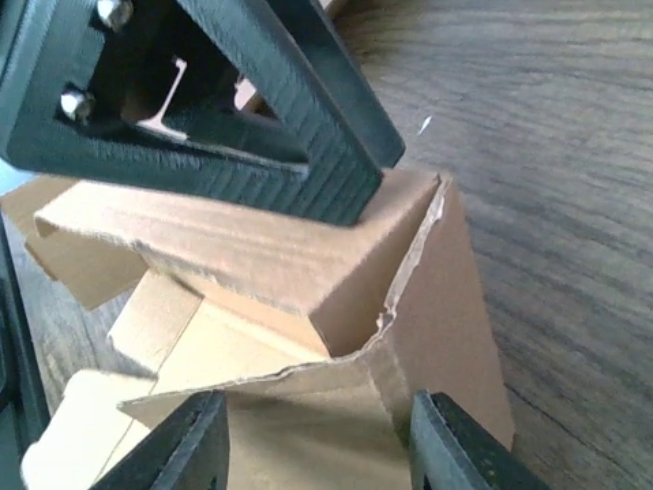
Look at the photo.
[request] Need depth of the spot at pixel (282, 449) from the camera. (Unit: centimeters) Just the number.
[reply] 10.8
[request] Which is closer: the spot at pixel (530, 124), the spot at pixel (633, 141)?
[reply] spot at pixel (633, 141)
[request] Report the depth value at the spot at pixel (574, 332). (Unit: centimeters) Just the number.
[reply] 17.3
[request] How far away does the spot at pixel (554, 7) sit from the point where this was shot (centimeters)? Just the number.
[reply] 26.0
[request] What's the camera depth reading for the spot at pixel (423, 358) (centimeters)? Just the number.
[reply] 10.2
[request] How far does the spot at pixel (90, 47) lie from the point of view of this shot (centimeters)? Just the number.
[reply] 10.1
